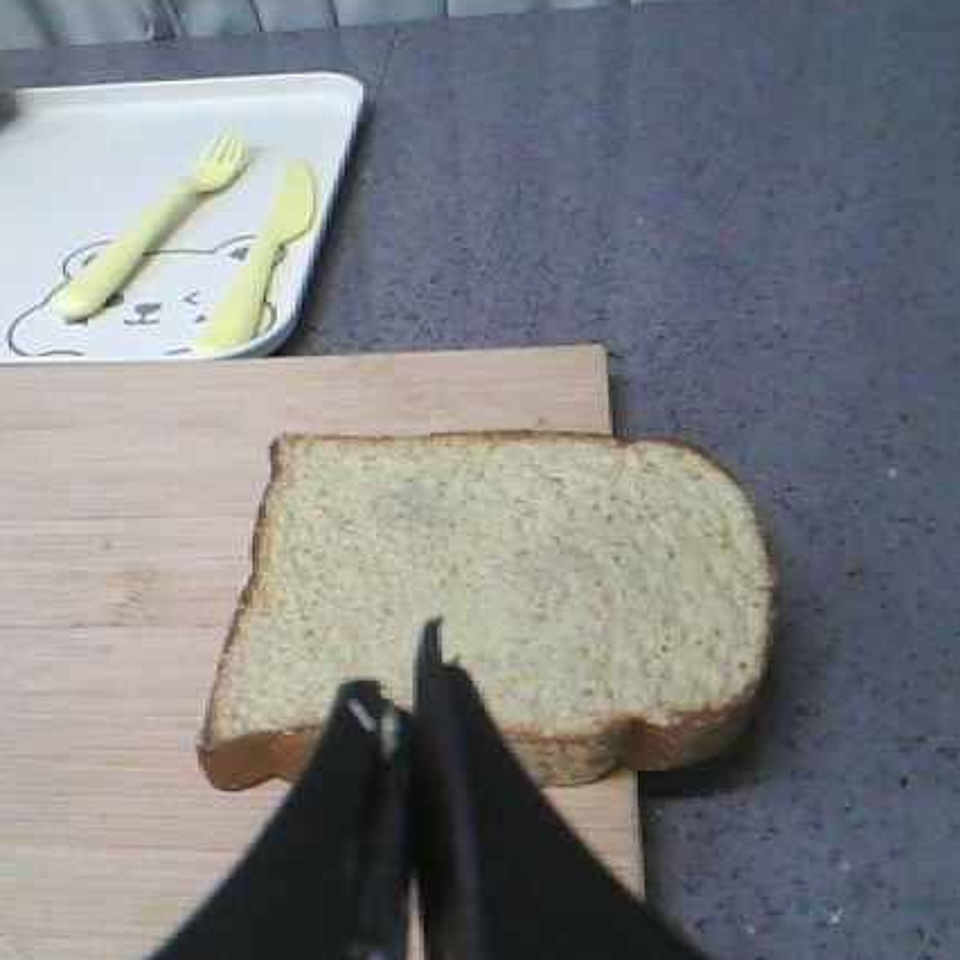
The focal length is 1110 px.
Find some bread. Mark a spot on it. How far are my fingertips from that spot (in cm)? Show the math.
Where the fingertips would meet: at (415, 760), depth ≈ 11.7 cm
Bread: at (508, 584), depth ≈ 29.7 cm
Ahead = object depth - fingertip depth = 29.7 - 11.7 = 18.0 cm
Right of the fingertips ≈ 2.9 cm
Down from the fingertips ≈ 0.2 cm
Total distance = √(ahead² + right² + down²) = √(18.0² + 2.9² + 0.2²) = 18.2 cm
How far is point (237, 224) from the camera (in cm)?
51.6
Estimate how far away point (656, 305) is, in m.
0.439
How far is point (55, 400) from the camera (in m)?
0.407
